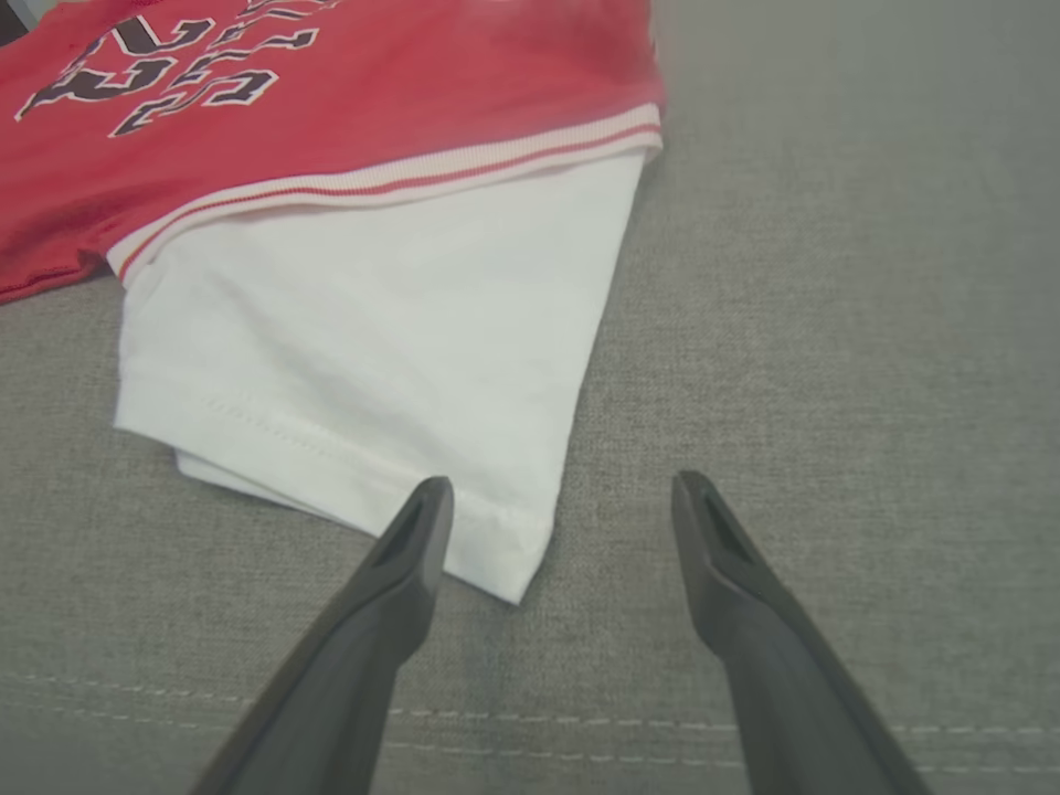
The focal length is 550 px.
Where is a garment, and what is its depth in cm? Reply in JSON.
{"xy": [356, 346], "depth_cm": 13.0}
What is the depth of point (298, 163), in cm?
16.5
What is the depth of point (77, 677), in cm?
11.4
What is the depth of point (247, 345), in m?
0.130
